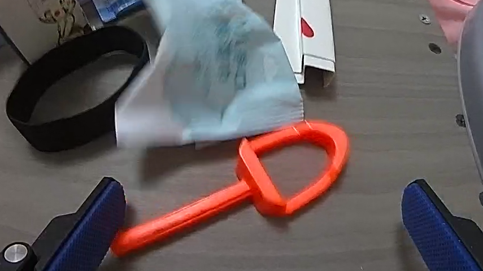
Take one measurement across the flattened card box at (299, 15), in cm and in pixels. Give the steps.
Actual size: about 3.0 cm
Edge pixels: (273, 19), (331, 12)
Size in pixels = sqrt((331 - 273)^2 + (19 - 12)^2) = 58 px
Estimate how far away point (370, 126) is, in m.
0.148
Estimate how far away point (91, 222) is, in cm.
8.4
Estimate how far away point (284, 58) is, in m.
0.143
